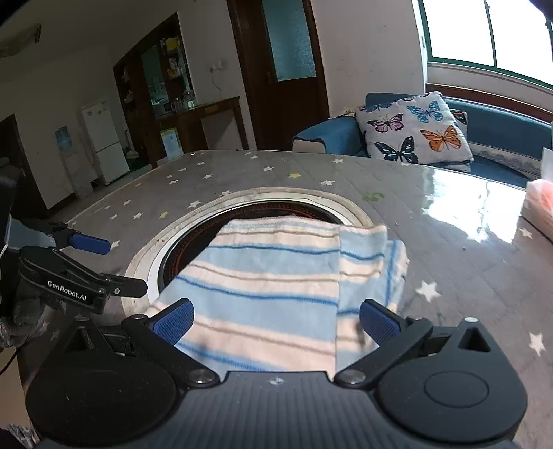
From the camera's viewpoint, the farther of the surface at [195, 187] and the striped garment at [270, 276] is the surface at [195, 187].
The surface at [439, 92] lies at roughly 115.7 centimeters from the camera.
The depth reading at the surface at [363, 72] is 153.8 centimeters.
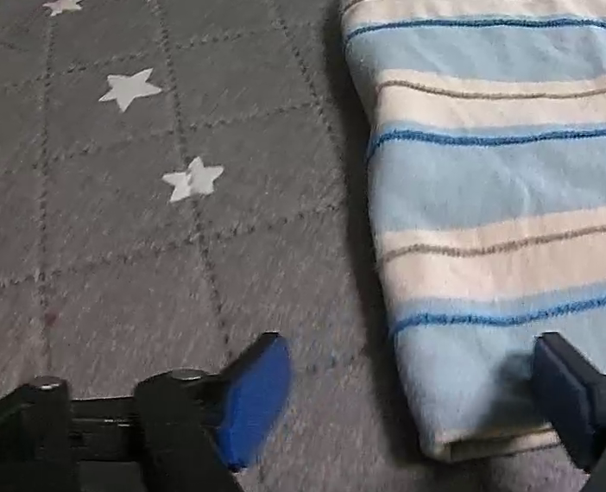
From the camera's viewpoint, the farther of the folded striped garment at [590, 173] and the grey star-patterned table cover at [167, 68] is the grey star-patterned table cover.
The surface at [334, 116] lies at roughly 23.9 centimeters from the camera.
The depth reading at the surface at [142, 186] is 21.9 centimeters.
